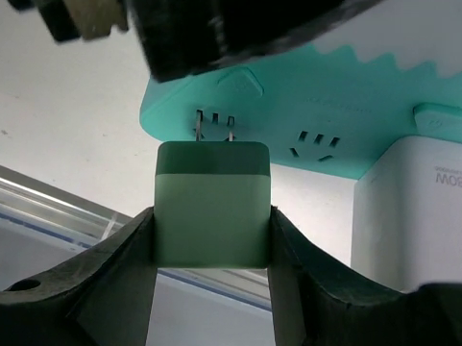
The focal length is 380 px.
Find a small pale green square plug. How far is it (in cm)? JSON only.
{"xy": [211, 185], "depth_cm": 13.3}
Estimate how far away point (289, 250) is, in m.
0.10
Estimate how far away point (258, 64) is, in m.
0.12
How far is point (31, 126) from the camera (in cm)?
23.2
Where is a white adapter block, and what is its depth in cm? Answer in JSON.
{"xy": [421, 209], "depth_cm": 12.8}
